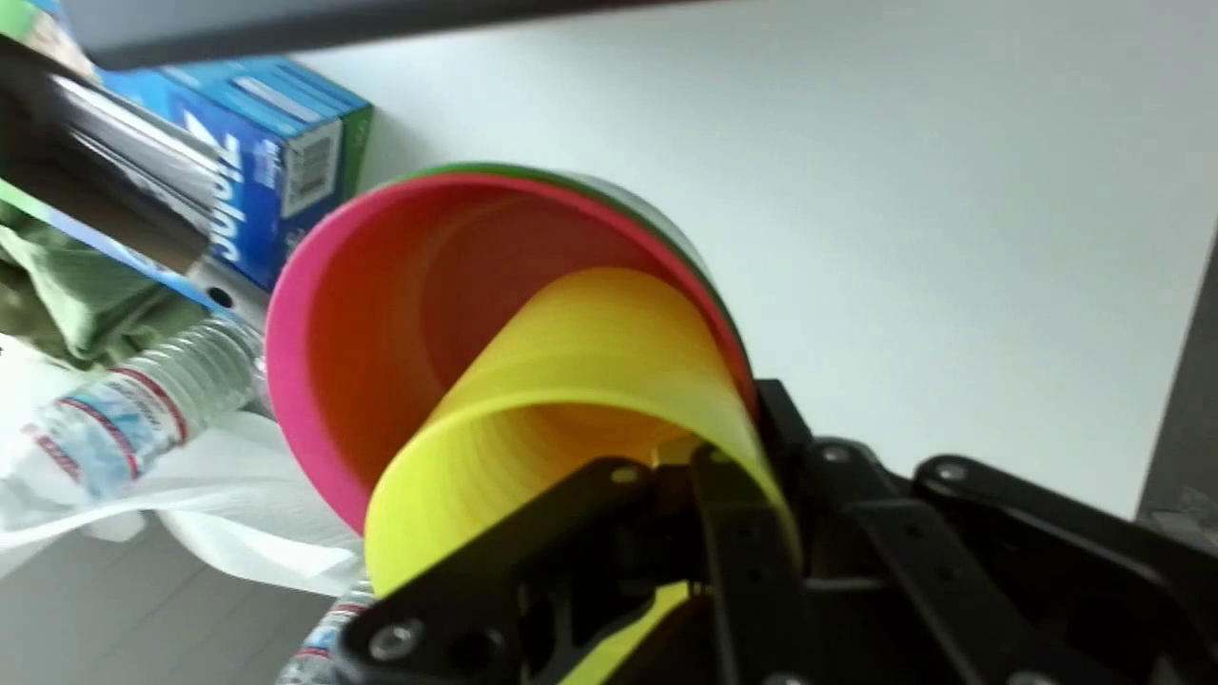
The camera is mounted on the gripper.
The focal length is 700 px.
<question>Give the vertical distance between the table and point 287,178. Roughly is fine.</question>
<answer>Its height is 6 cm.</answer>
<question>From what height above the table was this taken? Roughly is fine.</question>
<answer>It's 35 cm up.</answer>
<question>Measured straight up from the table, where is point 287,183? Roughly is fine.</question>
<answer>It's 6 cm up.</answer>
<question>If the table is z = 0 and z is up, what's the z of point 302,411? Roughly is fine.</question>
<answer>Its height is 23 cm.</answer>
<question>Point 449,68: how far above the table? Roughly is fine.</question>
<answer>It's 0 cm up.</answer>
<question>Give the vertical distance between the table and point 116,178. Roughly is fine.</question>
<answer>It's 7 cm up.</answer>
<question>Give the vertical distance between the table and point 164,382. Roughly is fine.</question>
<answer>Its height is 9 cm.</answer>
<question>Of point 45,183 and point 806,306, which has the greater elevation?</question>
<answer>It's point 45,183.</answer>
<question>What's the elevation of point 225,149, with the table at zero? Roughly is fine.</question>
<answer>Its height is 7 cm.</answer>
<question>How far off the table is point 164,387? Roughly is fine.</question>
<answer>It's 9 cm up.</answer>
